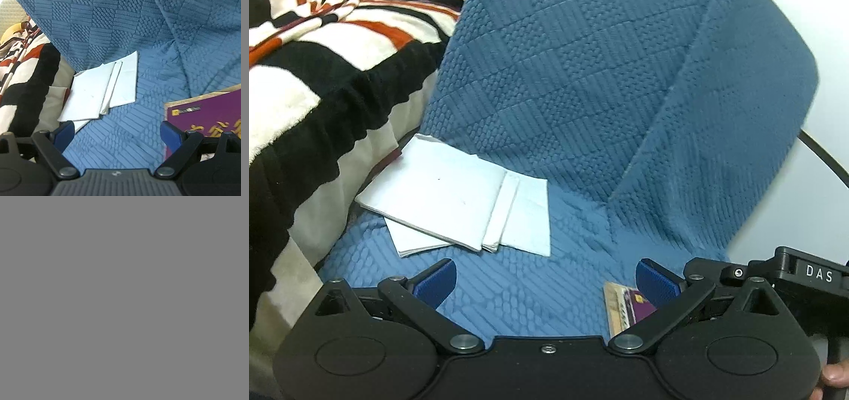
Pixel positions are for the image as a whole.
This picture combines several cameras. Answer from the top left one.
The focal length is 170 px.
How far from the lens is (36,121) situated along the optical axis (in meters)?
0.411

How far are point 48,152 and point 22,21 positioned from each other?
178.2cm

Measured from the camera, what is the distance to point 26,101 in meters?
0.409

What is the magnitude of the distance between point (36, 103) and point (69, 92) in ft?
0.390

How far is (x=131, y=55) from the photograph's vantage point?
1.437ft

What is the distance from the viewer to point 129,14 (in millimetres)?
362

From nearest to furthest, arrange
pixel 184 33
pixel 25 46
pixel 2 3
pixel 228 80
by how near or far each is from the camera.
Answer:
pixel 228 80, pixel 184 33, pixel 25 46, pixel 2 3

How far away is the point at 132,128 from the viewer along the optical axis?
312 millimetres

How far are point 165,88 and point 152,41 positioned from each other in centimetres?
14.9

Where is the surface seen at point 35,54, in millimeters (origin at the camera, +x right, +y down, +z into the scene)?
(-294, -146, 508)

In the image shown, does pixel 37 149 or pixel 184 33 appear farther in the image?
pixel 184 33

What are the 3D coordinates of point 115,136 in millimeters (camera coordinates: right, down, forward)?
(-10, 76, 324)

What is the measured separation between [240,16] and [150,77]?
249 millimetres

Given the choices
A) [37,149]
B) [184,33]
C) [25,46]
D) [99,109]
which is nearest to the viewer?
[37,149]

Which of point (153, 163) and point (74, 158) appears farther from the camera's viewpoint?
point (74, 158)

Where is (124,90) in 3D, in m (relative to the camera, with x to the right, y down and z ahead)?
(0.009, -0.017, 0.379)

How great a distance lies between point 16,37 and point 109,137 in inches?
49.23

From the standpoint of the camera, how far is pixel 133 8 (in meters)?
0.345

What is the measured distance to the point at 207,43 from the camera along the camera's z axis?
1.014ft

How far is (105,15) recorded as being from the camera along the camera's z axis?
377 millimetres

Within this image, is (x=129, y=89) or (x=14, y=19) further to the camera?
(x=14, y=19)

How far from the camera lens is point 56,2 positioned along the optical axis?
0.365 metres

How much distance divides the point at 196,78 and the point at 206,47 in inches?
3.15
